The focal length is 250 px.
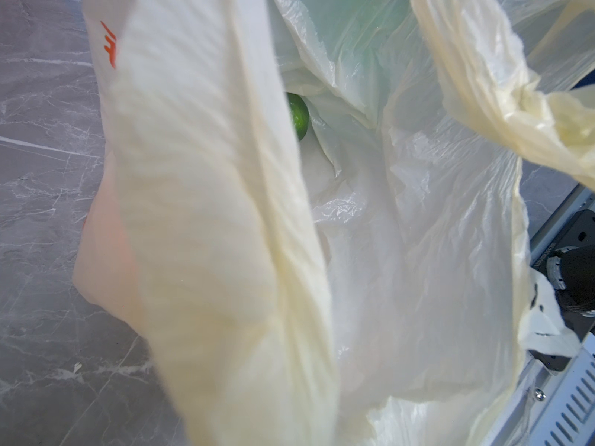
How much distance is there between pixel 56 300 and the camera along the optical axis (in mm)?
223

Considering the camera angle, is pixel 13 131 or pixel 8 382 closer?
pixel 8 382

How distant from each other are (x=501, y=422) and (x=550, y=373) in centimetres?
7.6

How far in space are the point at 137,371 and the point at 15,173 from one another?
25.0cm

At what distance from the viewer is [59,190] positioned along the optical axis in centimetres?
25.6

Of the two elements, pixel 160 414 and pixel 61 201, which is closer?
pixel 160 414

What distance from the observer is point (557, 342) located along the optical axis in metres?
0.265

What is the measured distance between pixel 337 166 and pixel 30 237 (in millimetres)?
342

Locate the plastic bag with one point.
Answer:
(411, 231)

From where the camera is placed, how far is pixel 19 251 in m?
0.230

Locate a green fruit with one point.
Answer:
(298,115)

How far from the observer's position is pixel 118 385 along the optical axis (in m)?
0.212

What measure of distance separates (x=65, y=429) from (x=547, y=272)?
50.3 cm

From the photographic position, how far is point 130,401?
0.210m

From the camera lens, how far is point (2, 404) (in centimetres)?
19.3

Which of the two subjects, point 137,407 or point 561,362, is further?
point 561,362

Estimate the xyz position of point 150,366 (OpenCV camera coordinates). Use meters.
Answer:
(-0.135, 0.123, 0.221)

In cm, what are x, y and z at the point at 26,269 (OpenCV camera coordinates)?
(-26.9, 4.4, 22.7)

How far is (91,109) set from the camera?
0.294m
